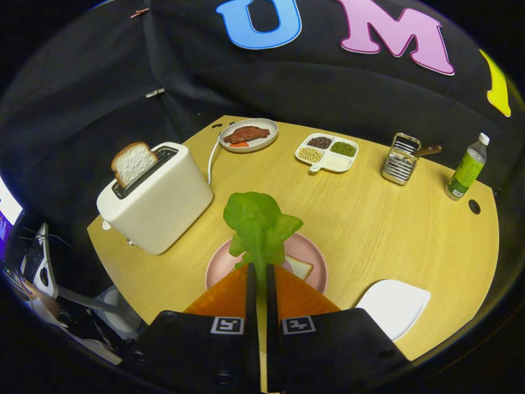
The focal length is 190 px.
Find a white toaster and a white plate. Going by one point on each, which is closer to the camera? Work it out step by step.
White toaster: pixel (152, 209), depth ≈ 29.9 cm
White plate: pixel (265, 123), depth ≈ 67.0 cm
Comparison: 29.9 < 67.0
Closer to the camera: white toaster
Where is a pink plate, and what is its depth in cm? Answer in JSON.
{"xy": [301, 248], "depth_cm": 31.1}
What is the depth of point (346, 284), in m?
0.27
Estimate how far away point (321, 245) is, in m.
0.33
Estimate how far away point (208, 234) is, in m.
0.39
